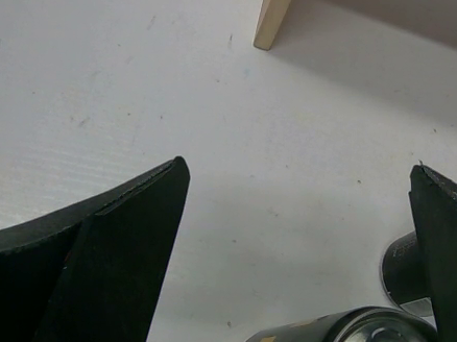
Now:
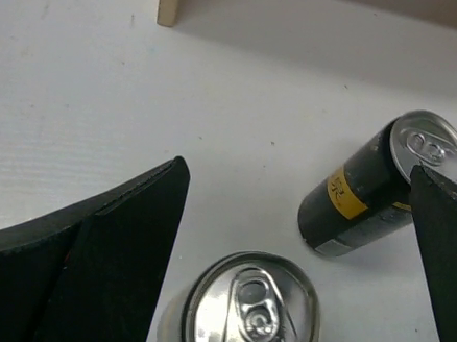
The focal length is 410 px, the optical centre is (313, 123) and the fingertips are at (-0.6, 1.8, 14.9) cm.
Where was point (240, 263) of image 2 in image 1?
[372, 320]
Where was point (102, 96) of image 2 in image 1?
[195, 111]
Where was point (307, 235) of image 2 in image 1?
[392, 288]
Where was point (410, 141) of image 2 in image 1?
out of view
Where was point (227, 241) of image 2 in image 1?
[307, 283]
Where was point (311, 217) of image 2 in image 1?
[398, 268]
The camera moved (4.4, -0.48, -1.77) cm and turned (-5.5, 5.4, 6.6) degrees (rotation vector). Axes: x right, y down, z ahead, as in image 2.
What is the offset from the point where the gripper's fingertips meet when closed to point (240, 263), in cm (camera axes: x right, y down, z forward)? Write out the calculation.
In image 1: (372, 320)
Lens distortion: small
Corrected for the turn = (372, 320) rotated by (5.5, -5.4, -6.6) degrees = (350, 266)
Parallax in x = 350 - 240 = 110 px
Pixels from centre = 350 - 313 = 37 px
Depth = (focal length × move right - pixels from centre × move ahead) / parallax = (410 × 4.4 - 37 × (-1.77)) / 110 = (1804 - (-65.49)) / 110 = 1869.49 / 110 = 17.0 cm
Right of the camera = (x - centre x) × depth / focal length = (240 - 313) × 17.0 / 410 = -3.0 cm
Down from the camera = (y - centre y) × depth / focal length = (263 - 123) × 17.0 / 410 = 5.8 cm
Offset = (right, down, depth) - fingertips = (-3.0, 5.8, 17.0) - (-0.6, 1.8, 14.9) = (-2.4, 4.0, 2.1) cm
Between the fingers? no
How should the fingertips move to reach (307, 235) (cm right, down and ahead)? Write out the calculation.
In image 1: (392, 288)
Lens distortion: small
Corrected for the turn = (392, 288) rotated by (5.5, -5.4, -6.6) degrees = (366, 234)
Parallax in x = 366 - 307 = 59 px
Pixels from centre = 366 - 313 = 53 px
Depth = (focal length × move right - pixels from centre × move ahead) / parallax = (410 × 4.4 - 53 × (-1.77)) / 59 = (1804 - (-93.81)) / 59 = 1897.81 / 59 = 32.2 cm
Right of the camera = (x - centre x) × depth / focal length = (307 - 313) × 32.2 / 410 = -0.5 cm
Down from the camera = (y - centre y) × depth / focal length = (235 - 123) × 32.2 / 410 = 8.8 cm
Offset = (right, down, depth) - fingertips = (-0.5, 8.8, 32.2) - (-0.6, 1.8, 14.9) = (0.1, 7.0, 17.3) cm
Between the fingers? no
